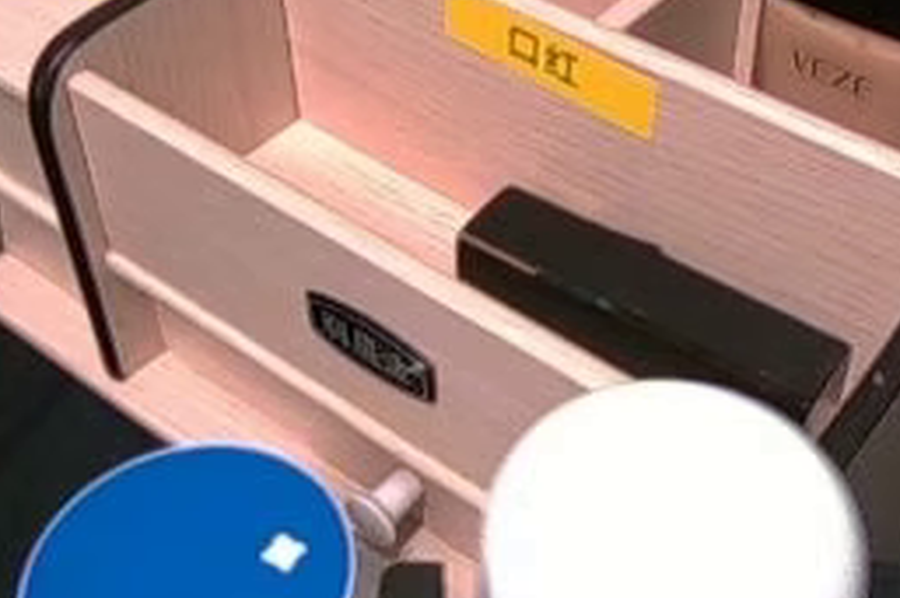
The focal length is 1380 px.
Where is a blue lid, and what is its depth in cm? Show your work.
Location: (190, 575)
Edges: (19, 585), (351, 585)
Size in pixels = 351 − 19 = 332 px
Actual size ≈ 5.4 cm
Depth = focal length × actual size / size in pixels = 1380 × 5.4 / 332 = 22.4 cm
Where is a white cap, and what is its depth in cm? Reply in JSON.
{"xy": [674, 540], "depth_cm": 12.0}
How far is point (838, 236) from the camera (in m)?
0.239
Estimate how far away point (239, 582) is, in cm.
22.1
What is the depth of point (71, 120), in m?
0.267
